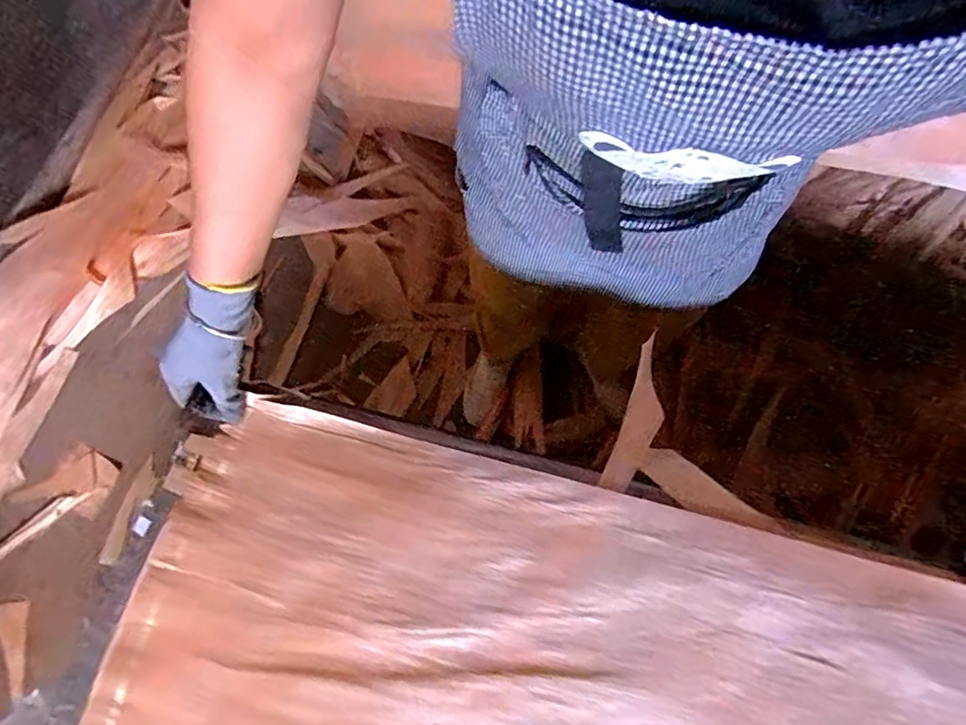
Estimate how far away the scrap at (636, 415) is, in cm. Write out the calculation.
Edge pixels: (655, 332), (604, 488)
True span ≈ 17.6 cm
Apparent span = √((655 - 604)² + (488 - 332)²) = 164 px
Focal length ≈ 540 px
Distance from the camera = focal length · true span / apparent span = 540 · 17.6 / 164 = 58.0 cm
